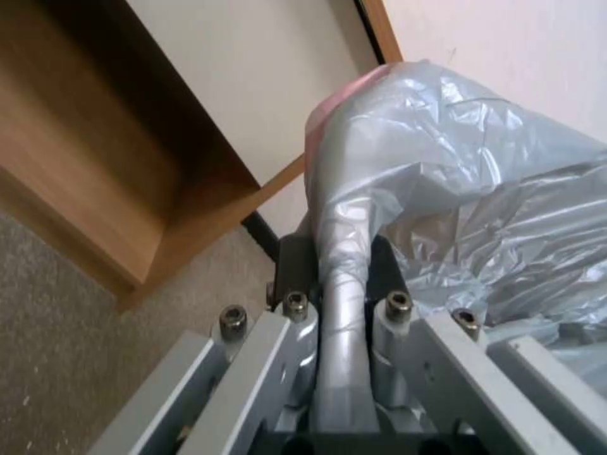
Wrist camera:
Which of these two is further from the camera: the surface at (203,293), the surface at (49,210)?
the surface at (203,293)
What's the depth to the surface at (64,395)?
~36.2 cm
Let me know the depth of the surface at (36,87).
~36.9 cm
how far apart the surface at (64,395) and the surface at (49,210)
~16.7 cm
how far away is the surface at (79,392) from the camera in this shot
~37.5 cm
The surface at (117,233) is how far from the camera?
~39.3 cm
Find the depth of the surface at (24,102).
~35.2 cm
